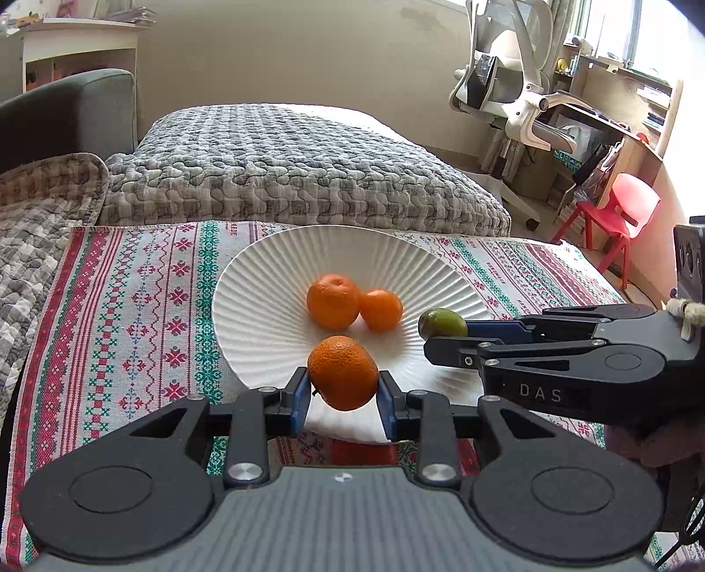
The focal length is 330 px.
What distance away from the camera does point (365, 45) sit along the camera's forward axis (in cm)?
141.8

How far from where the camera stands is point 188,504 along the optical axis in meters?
0.046

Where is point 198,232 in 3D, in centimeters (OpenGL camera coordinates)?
(-13.8, 6.6, -29.0)

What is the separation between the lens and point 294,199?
35.9cm

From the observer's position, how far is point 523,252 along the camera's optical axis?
452 millimetres

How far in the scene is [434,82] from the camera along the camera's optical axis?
1.633 meters

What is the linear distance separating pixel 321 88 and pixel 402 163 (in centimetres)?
150.3

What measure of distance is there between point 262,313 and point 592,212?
5.090ft

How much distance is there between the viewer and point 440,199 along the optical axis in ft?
1.405

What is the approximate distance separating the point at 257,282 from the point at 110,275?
0.456 ft

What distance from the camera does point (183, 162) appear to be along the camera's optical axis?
0.329m

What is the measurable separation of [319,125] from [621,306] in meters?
0.563

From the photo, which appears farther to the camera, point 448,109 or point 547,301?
point 448,109

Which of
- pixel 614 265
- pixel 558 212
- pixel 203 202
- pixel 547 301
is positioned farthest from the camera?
pixel 558 212

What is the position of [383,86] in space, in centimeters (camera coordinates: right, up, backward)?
(23.9, 125.6, -160.7)

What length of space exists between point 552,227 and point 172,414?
1925 mm

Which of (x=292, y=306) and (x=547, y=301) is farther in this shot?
(x=547, y=301)

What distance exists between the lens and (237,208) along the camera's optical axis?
337 millimetres

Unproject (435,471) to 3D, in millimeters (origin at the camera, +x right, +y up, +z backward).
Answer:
(20, -36, -61)

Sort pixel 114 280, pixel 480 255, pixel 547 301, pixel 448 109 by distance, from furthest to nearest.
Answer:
pixel 448 109 → pixel 480 255 → pixel 547 301 → pixel 114 280

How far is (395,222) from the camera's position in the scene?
0.418m

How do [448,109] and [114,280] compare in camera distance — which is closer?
[114,280]

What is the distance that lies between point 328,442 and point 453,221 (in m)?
0.368
